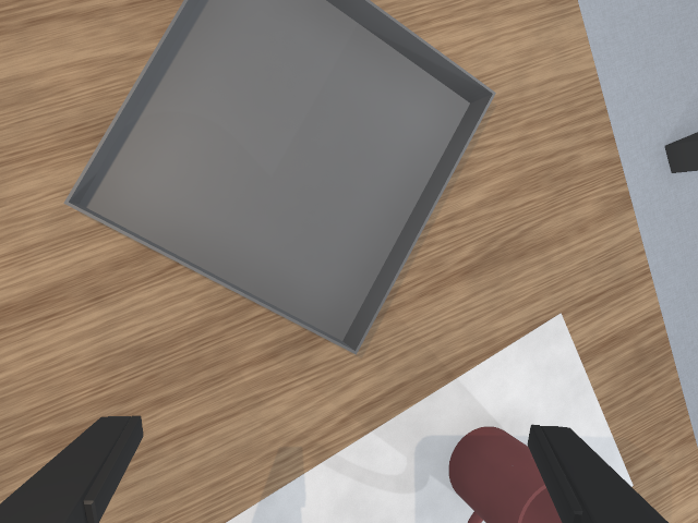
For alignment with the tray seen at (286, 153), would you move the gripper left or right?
left
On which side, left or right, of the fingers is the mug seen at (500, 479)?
right
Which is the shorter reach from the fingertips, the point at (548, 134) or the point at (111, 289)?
the point at (111, 289)
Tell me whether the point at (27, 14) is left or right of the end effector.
left
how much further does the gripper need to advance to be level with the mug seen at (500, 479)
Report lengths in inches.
8.7 inches
